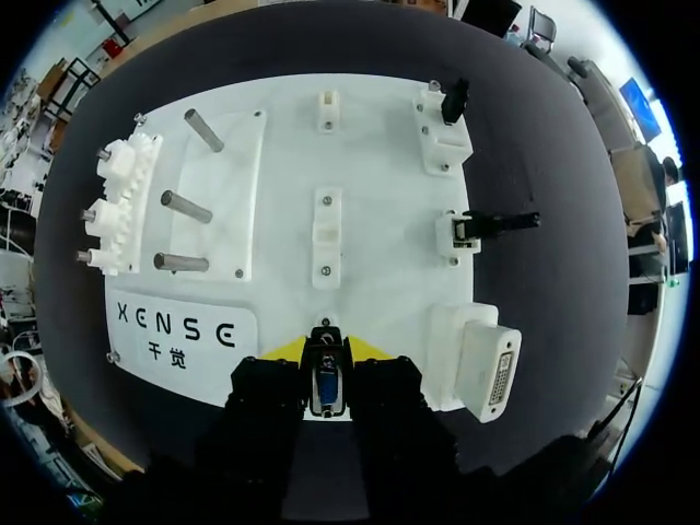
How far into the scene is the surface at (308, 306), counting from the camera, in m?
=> I'd say 0.13 m.
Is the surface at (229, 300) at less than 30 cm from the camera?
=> Yes.
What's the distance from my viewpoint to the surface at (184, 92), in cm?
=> Somewhere near 15 cm.
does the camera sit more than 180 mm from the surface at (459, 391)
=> No.
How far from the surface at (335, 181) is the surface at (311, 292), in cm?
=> Roughly 7 cm in a straight line.
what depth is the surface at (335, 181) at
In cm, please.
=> I'd estimate 14 cm.
